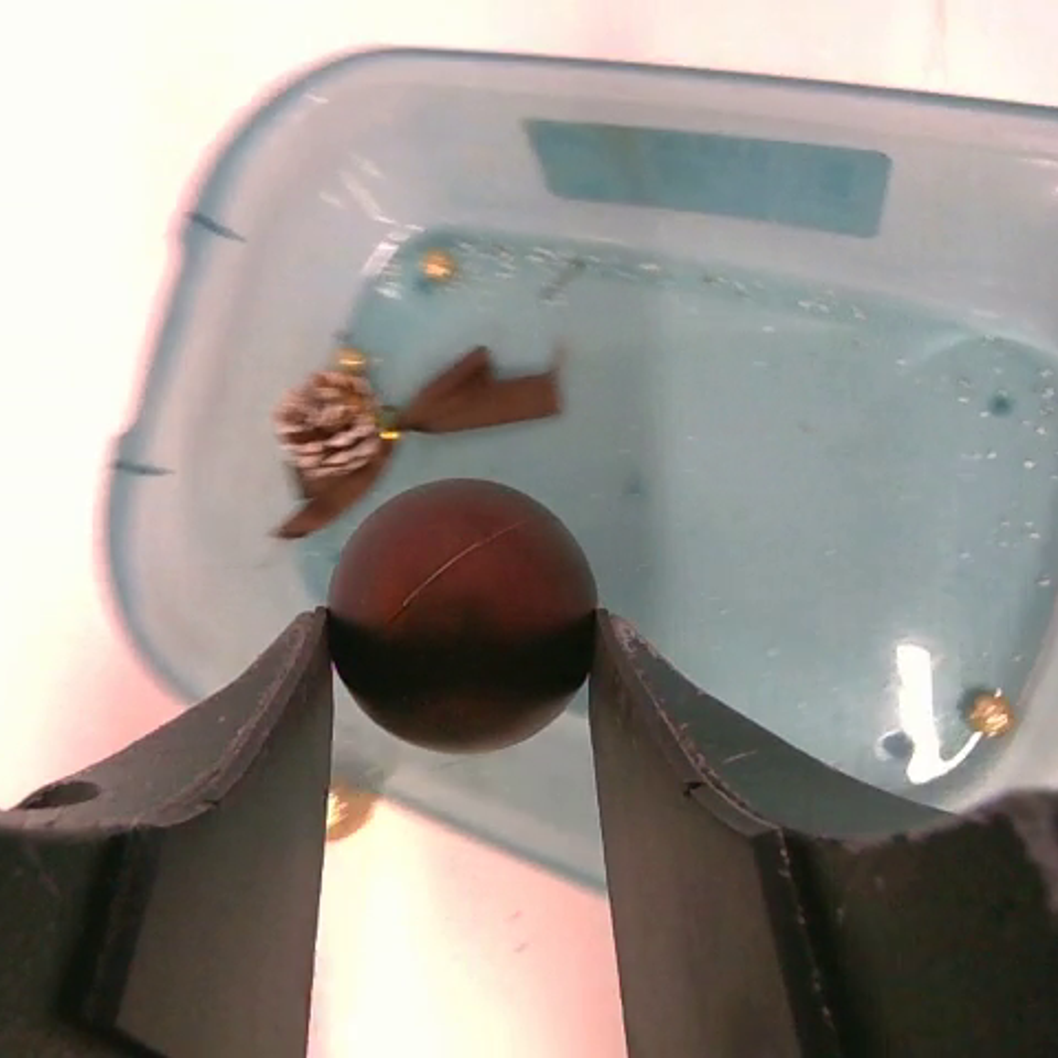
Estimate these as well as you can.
[INFO] nearest pick (the gold glitter ball near (988, 717), the dark ball near (459, 585)): the dark ball
[INFO] the pine cone est. width: 4.1 centimeters
[INFO] the dark ball near (459, 585) span across: 4.3 centimeters
